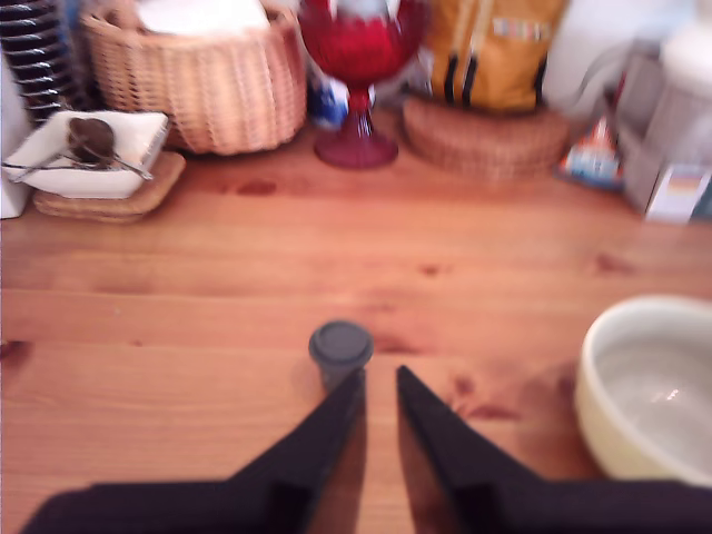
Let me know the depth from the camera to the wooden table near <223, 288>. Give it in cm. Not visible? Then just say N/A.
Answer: Depth: 38.7 cm.
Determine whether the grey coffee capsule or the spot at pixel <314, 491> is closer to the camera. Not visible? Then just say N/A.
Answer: The spot at pixel <314, 491> is nearer.
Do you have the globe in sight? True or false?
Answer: false
